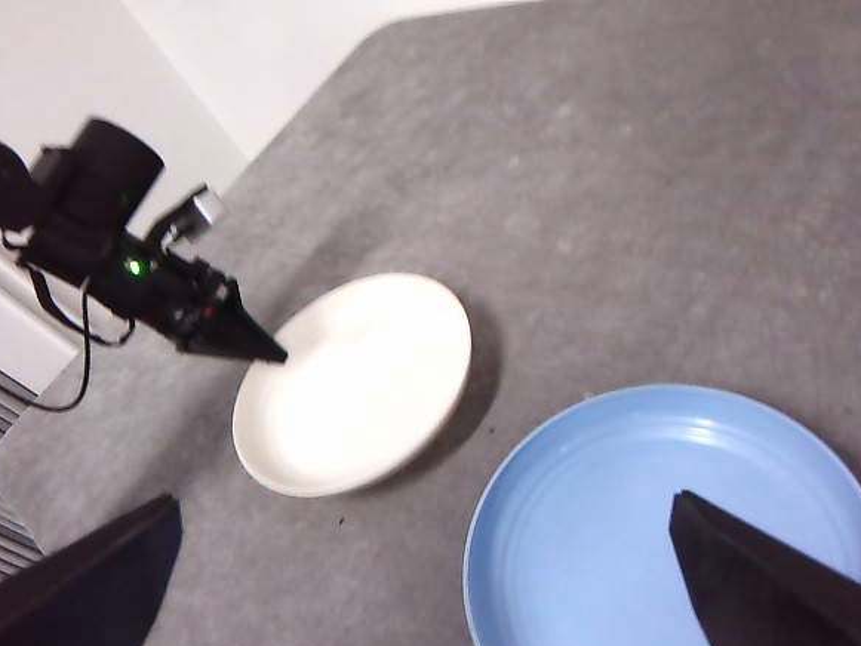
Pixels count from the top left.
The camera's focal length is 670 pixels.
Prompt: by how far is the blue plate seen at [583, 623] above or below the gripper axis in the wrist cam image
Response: 18.1cm down

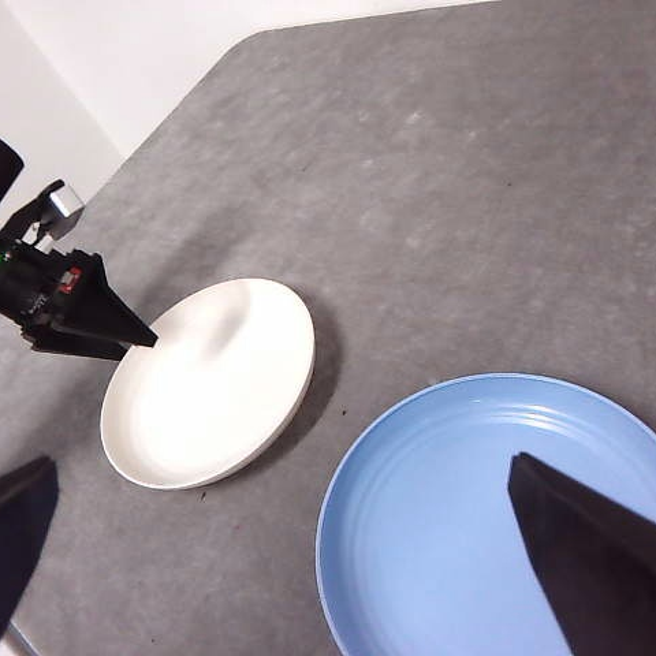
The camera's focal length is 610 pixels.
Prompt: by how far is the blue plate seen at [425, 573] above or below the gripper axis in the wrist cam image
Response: 18.3cm down

